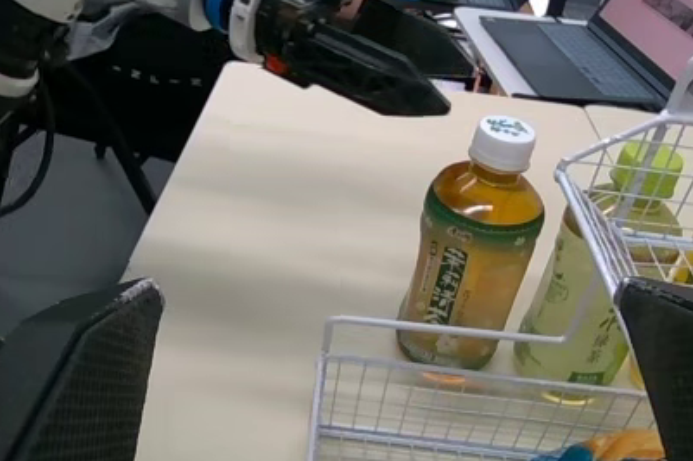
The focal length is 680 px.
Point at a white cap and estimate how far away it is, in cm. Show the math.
Location: (503, 142)
Edges: (475, 136), (531, 151)
Apparent size = √((531 - 475)² + (151 - 136)²) = 58 px
True size ≈ 2.7 cm
Depth = focal length × true size / apparent size = 680 × 2.7 / 58 = 31.7 cm
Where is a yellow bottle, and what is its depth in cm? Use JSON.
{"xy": [484, 211], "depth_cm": 33.2}
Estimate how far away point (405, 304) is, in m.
0.39
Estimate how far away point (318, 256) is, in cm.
46.2
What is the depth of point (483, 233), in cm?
33.2
